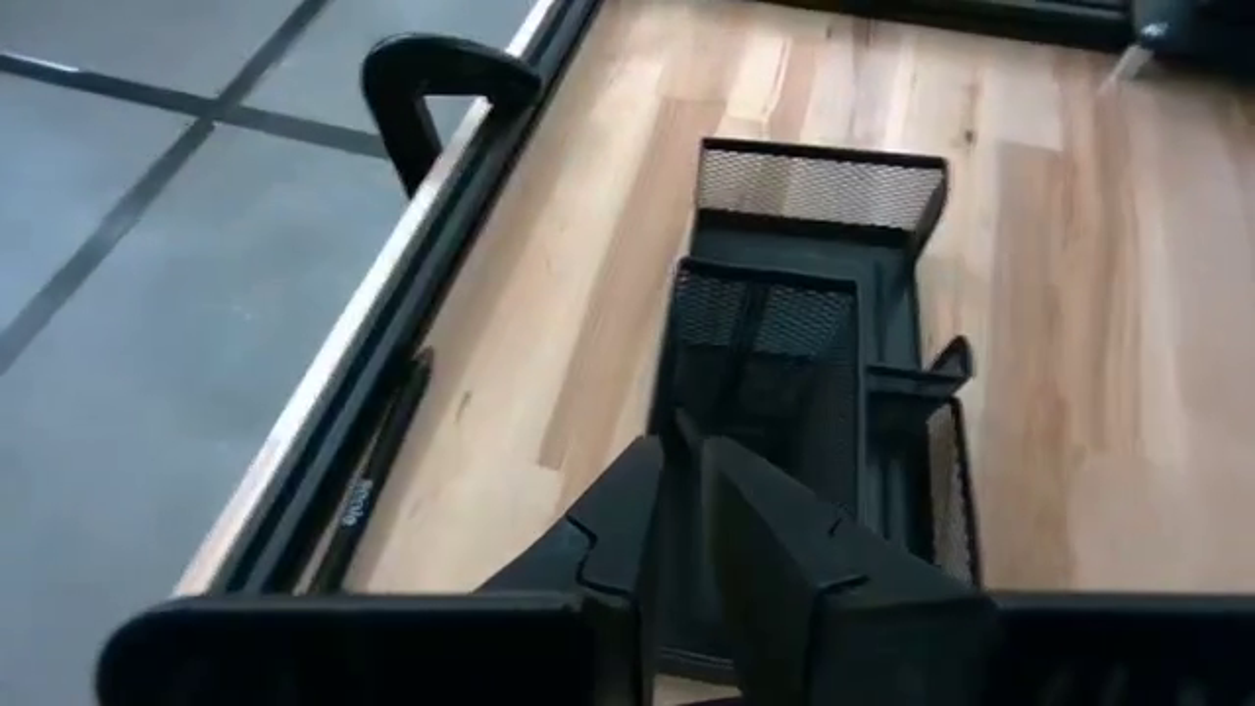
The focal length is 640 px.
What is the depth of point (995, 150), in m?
0.333
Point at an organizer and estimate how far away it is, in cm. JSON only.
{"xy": [791, 373], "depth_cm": 24.3}
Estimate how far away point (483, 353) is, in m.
0.285
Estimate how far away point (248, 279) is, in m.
1.389
